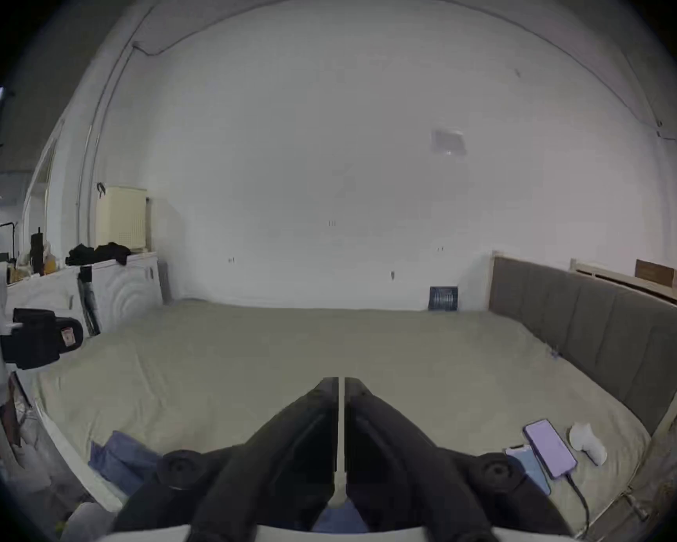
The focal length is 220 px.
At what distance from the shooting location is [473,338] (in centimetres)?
73.2

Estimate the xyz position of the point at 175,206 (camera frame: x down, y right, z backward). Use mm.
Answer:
(-484, -1187, -1303)

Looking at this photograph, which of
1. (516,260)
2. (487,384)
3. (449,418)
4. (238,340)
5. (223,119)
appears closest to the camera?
(449,418)

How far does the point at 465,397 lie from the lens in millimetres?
439

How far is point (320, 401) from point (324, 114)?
4.693 feet

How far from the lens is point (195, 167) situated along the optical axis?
1247 mm

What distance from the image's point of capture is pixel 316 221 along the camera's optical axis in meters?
1.21

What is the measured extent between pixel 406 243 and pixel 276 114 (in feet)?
3.70

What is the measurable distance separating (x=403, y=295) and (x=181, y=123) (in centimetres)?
205.6

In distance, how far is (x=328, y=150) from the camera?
45.39 inches

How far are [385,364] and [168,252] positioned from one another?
164.5 centimetres

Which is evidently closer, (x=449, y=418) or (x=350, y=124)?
(x=449, y=418)

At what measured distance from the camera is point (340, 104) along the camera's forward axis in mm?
1099

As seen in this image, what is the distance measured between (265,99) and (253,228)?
0.87 metres

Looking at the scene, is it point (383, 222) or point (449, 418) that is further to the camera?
point (383, 222)

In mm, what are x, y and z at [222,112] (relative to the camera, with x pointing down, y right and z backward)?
(-1120, -816, -1171)

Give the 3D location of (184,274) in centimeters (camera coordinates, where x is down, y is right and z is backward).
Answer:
(0.9, -110.5, -135.7)

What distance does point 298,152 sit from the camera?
1169mm

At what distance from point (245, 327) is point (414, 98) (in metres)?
1.56

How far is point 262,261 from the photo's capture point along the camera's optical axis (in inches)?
50.30

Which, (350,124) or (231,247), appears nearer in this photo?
(350,124)

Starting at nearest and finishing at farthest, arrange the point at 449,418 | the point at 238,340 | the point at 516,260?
the point at 449,418, the point at 238,340, the point at 516,260

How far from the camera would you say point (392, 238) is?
1.19 m
